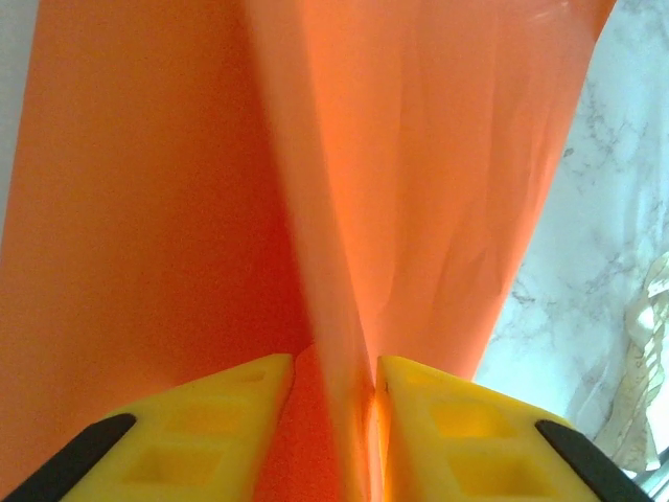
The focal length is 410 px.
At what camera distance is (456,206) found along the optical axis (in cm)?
19.7

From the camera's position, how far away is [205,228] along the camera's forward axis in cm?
12.0

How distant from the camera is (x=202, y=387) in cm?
7.5

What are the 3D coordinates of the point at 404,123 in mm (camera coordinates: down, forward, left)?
(-53, 173, -30)

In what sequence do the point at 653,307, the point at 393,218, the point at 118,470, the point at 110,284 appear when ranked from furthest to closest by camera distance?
the point at 653,307
the point at 393,218
the point at 110,284
the point at 118,470

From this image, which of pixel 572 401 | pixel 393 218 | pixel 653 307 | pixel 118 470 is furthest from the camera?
pixel 653 307

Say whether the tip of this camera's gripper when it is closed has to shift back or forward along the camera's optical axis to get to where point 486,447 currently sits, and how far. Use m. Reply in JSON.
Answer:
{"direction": "back", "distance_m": 0.036}

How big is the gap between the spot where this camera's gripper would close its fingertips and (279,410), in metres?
0.019

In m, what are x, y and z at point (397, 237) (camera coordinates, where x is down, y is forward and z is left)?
(-0.005, 0.176, -0.028)

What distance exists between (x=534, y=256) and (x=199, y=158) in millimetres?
228

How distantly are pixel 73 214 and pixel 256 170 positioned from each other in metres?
0.052

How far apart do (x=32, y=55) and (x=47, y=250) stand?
4.7cm

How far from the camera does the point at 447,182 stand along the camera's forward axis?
0.193 m

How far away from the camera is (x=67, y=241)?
0.335 feet

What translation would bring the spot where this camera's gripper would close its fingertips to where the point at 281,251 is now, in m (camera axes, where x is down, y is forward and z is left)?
(-0.029, 0.039, 0.018)

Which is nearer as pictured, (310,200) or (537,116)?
(310,200)

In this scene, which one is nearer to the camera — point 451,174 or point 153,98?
point 153,98

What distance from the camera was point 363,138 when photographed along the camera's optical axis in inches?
6.31

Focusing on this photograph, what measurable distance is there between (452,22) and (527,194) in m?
0.112

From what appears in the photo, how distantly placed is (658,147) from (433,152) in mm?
345

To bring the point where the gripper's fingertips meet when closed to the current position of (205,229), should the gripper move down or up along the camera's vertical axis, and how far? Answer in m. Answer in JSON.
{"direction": "up", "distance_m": 0.035}

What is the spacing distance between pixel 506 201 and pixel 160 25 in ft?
0.631

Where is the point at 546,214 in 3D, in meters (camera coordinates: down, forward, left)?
(-0.023, 0.270, -0.142)

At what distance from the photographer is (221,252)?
0.402ft

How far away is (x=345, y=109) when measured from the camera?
0.505ft

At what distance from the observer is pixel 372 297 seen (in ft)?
0.554

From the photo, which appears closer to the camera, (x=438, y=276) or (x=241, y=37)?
(x=241, y=37)
